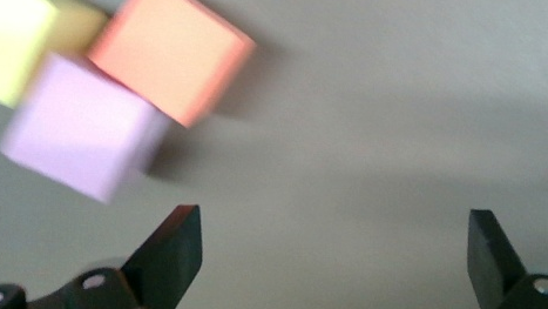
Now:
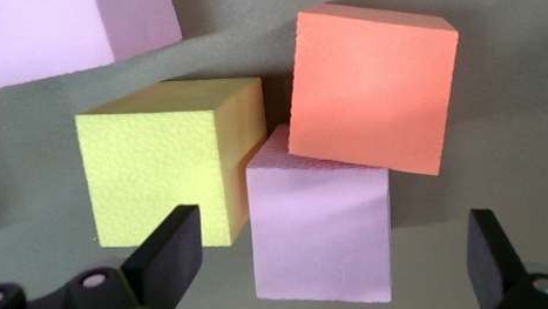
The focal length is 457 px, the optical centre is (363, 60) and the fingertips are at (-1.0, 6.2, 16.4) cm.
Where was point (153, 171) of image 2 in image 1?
out of view
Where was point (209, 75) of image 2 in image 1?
out of view
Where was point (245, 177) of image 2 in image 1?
[48, 59]
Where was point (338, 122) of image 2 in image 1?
[132, 54]
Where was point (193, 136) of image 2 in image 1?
[32, 16]
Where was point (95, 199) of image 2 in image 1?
out of view
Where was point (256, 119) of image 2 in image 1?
[84, 35]
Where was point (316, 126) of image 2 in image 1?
[116, 48]
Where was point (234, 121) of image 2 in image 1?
[67, 24]
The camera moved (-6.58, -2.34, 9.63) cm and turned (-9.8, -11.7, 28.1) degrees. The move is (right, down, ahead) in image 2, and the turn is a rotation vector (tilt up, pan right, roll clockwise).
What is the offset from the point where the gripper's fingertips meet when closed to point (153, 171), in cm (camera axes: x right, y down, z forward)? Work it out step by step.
In image 1: out of view, so can't triangulate
Estimated depth ≈ 19.0 cm
Right of the camera ≈ -8.9 cm
Down from the camera ≈ 4.7 cm
Offset = (right, down, depth) - fingertips = (-8.9, 4.7, 19.0) - (-1.0, 6.2, 16.4) = (-7.9, -1.5, 2.6) cm
Is that point where the fingertips would close? no
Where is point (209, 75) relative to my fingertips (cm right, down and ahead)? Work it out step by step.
In image 1: out of view, so can't triangulate
Estimated depth ≈ 24.7 cm
Right of the camera = (x - centre x) · depth / focal length = (209 - 363) · 24.7 / 457 = -8.3 cm
Down from the camera = (y - centre y) · depth / focal length = (75 - 60) · 24.7 / 457 = 0.8 cm
Offset = (right, down, depth) - fingertips = (-8.3, 0.8, 24.7) - (-1.0, 6.2, 16.4) = (-7.3, -5.4, 8.3) cm
Is that point where the fingertips would close? no
